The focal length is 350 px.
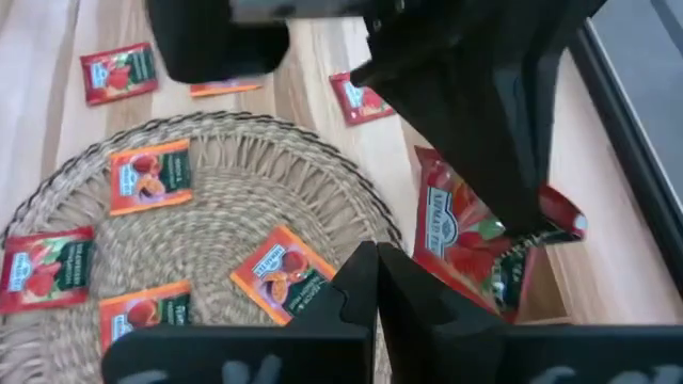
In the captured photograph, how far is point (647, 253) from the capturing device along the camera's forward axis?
33.2 cm

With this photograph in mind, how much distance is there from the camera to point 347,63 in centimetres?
39.3

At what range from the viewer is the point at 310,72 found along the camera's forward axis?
38.7cm

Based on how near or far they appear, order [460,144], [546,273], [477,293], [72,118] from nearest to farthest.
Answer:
[460,144]
[477,293]
[546,273]
[72,118]

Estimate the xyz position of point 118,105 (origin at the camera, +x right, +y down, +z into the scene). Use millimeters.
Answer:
(-234, -93, 361)

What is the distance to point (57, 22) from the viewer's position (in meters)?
0.393

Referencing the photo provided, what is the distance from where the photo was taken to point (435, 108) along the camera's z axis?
4.69 inches

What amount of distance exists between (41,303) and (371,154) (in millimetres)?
320

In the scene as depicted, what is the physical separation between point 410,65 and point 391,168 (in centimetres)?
24.5

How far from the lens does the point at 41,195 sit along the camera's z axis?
32.2 cm

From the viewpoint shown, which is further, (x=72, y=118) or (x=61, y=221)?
(x=72, y=118)

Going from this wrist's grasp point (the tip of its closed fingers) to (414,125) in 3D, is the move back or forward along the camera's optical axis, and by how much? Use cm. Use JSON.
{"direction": "forward", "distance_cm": 2.0}

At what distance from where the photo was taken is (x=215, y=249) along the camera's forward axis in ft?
1.025

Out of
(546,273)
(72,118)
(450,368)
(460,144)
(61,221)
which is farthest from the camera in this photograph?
(72,118)

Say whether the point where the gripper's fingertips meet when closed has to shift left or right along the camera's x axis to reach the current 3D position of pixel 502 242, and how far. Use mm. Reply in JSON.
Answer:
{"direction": "right", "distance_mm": 51}

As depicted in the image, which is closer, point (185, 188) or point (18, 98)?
point (185, 188)

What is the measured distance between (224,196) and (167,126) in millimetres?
100

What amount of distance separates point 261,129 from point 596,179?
350mm

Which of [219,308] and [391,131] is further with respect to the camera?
[391,131]

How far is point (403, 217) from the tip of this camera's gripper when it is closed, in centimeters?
23.1

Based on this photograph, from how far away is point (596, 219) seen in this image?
0.343m

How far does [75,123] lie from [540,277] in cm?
46.9

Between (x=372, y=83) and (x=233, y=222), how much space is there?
23.9cm

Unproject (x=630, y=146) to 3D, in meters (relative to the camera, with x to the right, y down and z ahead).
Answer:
(0.300, -0.049, 0.356)

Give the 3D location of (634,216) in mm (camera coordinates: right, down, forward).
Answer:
(294, 23, 345)

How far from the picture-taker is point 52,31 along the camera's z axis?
0.389 metres

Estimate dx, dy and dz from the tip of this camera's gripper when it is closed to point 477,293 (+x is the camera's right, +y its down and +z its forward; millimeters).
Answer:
(45, 23, 33)
